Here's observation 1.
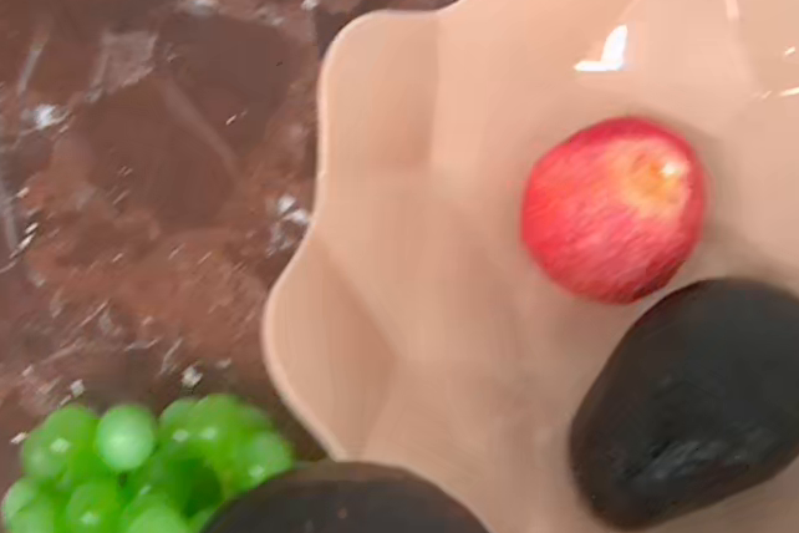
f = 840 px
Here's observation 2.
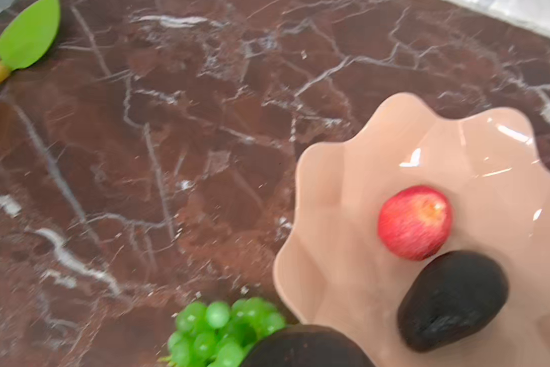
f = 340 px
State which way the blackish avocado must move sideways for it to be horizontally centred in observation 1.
left
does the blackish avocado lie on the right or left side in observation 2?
right
